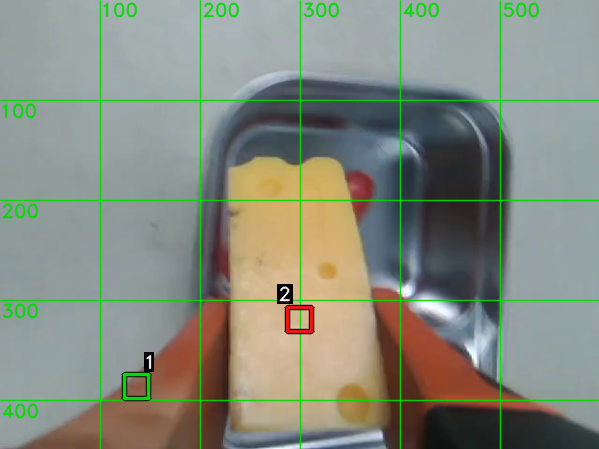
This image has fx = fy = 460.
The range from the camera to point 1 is 7.7 centimeters.
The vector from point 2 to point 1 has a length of 3.7 centimeters.
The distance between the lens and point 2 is 10.2 centimeters.
